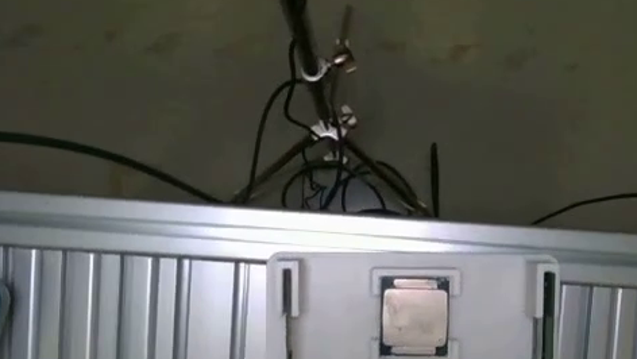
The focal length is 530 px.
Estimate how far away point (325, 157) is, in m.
1.132
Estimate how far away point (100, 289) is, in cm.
36.3
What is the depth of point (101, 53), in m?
1.209
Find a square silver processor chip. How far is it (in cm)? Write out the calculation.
Position in the image: (414, 304)
Edge pixels: (413, 354), (415, 279)
Size in the image = sqrt((415 - 413)^2 + (354 - 279)^2) = 75 px
Physical size ≈ 5.0 cm
Distance from the camera = focal length * physical size / size in the image = 530 * 5.0 / 75 = 35.3 cm
